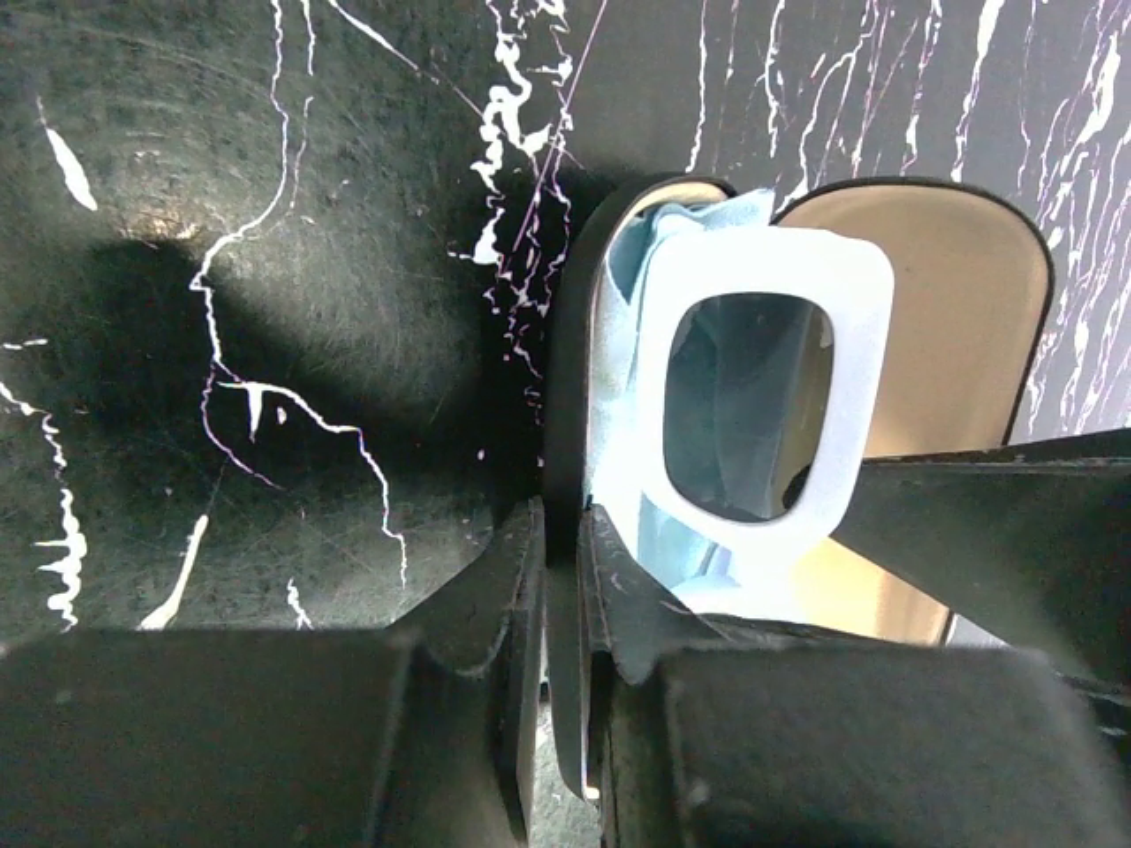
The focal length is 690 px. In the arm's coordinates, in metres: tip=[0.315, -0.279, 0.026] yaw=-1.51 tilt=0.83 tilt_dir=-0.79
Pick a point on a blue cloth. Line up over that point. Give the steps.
Blue cloth: at (624, 334)
Spot straight below the gripper: (559, 519)
Offset right in the image: about 0.005 m
Offset up in the image: about 0.043 m
Image right, in the arm's axes = (cos(yaw), sin(yaw)) = (cos(-1.51), sin(-1.51)) = (0.061, -0.998)
Image up, in the arm's axes = (-sin(yaw), cos(yaw)) = (0.998, 0.061)
Move = offset right * image right + offset up * image up = 0.005 * (0.061, -0.998) + 0.043 * (0.998, 0.061) = (0.043, -0.002) m
Goal = tip + move = (0.315, -0.279) + (0.043, -0.002) = (0.358, -0.281) m
Distance to move = sqrt(0.043^2 + (-0.002)^2) = 0.043 m
Lined up already (within 0.02 m)? 0.043 >= 0.02, so no
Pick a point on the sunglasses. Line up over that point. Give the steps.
Sunglasses: at (854, 334)
Spot straight below the gripper: (559, 519)
Offset right in the image: about 0.038 m
Offset up in the image: about 0.044 m
Image right, in the arm's axes = (cos(yaw), sin(yaw)) = (cos(-1.51), sin(-1.51)) = (0.061, -0.998)
Image up, in the arm's axes = (-sin(yaw), cos(yaw)) = (0.998, 0.061)
Move = offset right * image right + offset up * image up = 0.038 * (0.061, -0.998) + 0.044 * (0.998, 0.061) = (0.046, -0.035) m
Goal = tip + move = (0.315, -0.279) + (0.046, -0.035) = (0.361, -0.314) m
Distance to move = sqrt(0.046^2 + (-0.035)^2) = 0.058 m
Lined up already (within 0.02 m)? 0.058 >= 0.02, so no
